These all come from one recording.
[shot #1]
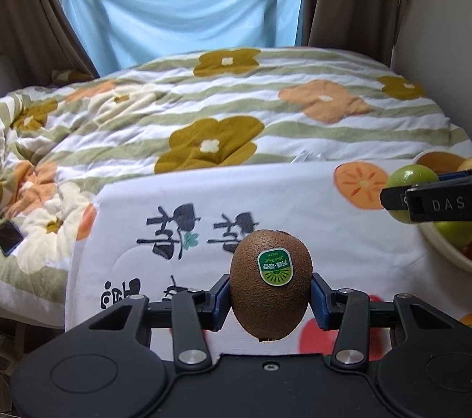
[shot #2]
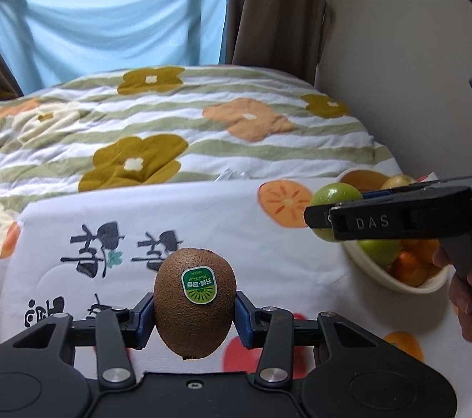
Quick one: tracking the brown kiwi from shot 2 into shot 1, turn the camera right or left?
right
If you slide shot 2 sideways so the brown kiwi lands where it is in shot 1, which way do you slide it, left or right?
right
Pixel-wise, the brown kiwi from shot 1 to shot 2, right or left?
left
